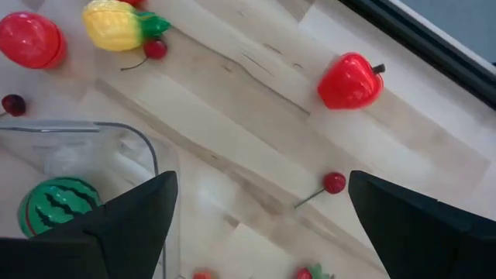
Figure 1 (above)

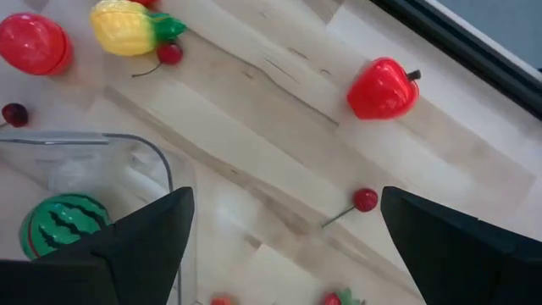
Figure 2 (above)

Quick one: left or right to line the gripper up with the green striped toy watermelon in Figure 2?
Left.
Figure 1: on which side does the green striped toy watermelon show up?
Left.
